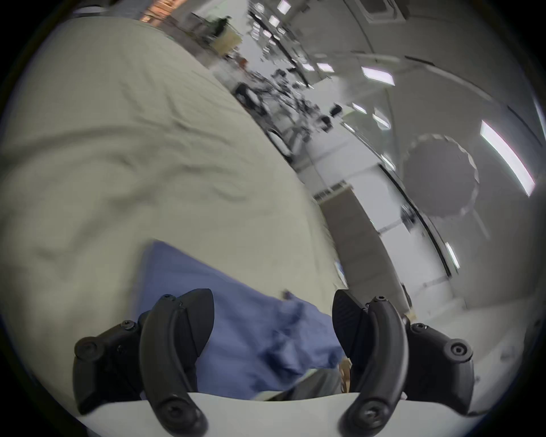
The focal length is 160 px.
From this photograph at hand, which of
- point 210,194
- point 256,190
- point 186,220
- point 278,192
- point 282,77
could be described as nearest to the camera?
point 186,220

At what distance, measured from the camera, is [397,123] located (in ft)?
17.152

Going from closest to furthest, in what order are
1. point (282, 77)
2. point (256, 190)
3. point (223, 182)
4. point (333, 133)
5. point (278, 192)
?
point (223, 182), point (256, 190), point (278, 192), point (282, 77), point (333, 133)

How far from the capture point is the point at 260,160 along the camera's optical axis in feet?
1.871

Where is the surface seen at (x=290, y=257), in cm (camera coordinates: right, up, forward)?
(4.5, -10.0, 41.4)

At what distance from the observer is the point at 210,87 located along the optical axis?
494mm

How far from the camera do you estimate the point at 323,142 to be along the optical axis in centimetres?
370.9

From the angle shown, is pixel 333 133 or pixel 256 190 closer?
pixel 256 190

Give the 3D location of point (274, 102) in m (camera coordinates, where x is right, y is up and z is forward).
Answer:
(0.033, 3.755, 4.331)

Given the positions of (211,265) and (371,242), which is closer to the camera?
(211,265)

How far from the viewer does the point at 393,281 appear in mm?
799

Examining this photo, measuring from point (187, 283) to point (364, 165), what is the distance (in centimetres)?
328.9

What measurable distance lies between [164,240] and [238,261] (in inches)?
4.65

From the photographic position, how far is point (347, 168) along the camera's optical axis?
2.875 meters

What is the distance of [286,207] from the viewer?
574 mm

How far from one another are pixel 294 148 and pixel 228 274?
2.817 metres

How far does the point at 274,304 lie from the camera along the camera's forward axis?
0.812ft

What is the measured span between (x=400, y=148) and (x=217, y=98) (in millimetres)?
9388

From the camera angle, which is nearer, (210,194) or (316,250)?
(210,194)

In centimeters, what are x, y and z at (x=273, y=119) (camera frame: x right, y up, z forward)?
(-0.4, 290.6, 414.6)

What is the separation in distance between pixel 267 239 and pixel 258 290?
0.129 metres

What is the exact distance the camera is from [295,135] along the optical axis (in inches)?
99.45

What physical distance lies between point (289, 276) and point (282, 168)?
2.144 feet
